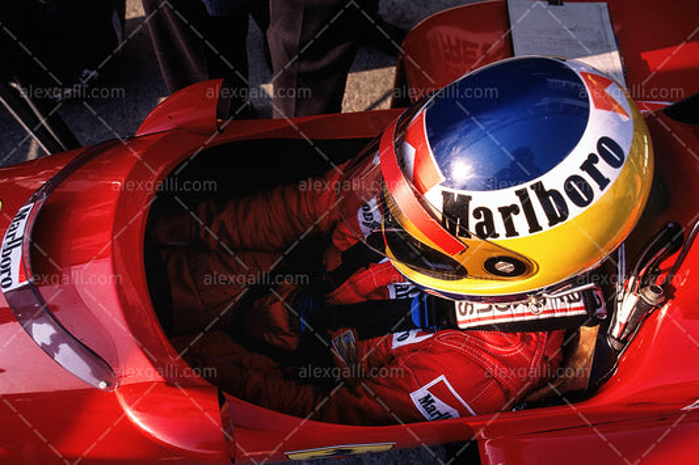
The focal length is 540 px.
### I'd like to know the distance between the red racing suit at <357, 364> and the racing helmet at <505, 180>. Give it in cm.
34.9

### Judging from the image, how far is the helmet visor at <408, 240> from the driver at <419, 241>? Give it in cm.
2.1

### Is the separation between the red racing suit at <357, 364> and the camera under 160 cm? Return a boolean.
true

